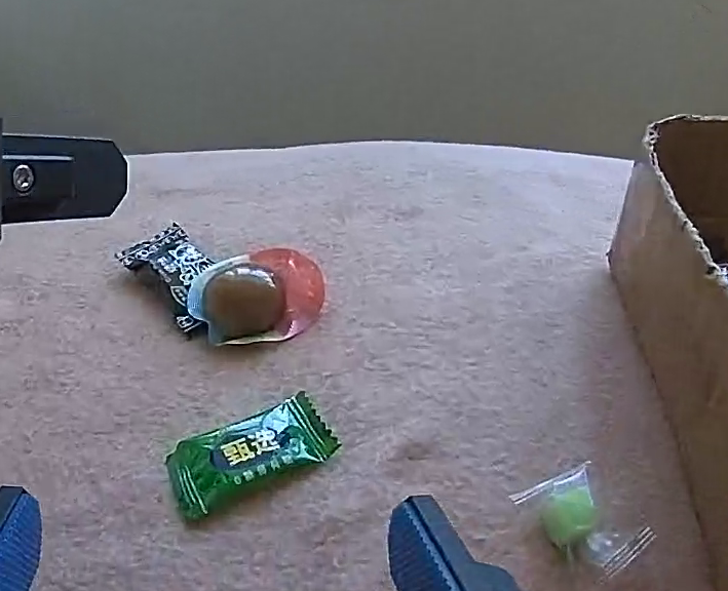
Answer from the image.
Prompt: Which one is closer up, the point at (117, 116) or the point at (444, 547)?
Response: point at (444, 547)

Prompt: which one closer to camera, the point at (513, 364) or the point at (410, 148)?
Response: point at (513, 364)

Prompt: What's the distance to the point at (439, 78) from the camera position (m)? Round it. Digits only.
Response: 0.66

